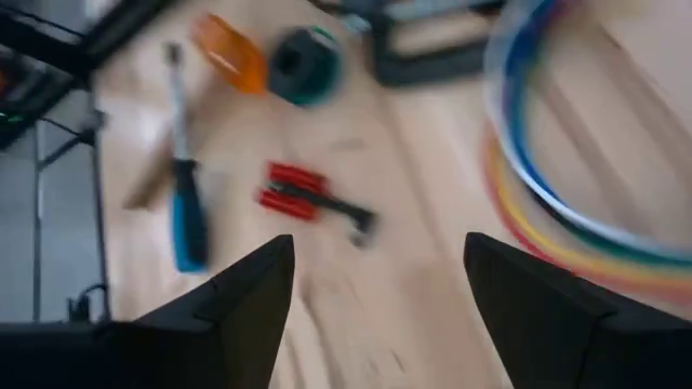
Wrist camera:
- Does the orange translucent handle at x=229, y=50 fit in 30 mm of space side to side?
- no
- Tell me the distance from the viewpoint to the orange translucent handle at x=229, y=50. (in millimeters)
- 368 mm
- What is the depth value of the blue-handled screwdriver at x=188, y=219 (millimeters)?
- 363 mm
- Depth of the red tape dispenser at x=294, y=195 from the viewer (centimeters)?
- 32.4 cm
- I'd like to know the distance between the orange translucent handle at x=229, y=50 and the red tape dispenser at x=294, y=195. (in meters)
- 0.176 m
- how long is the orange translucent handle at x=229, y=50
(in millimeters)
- 112 mm
